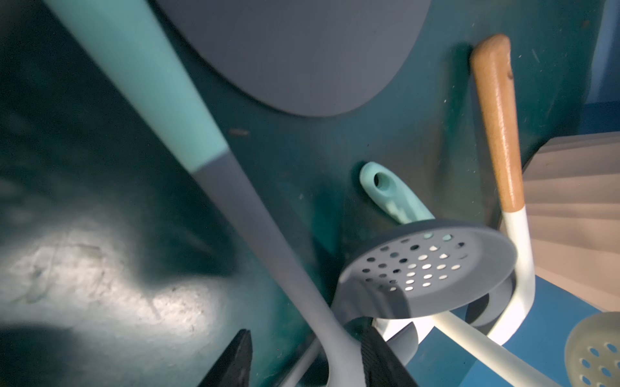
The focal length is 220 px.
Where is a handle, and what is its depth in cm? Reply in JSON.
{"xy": [494, 77], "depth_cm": 13.2}
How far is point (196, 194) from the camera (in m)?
0.089
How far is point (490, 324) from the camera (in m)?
0.231
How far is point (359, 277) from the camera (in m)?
0.125
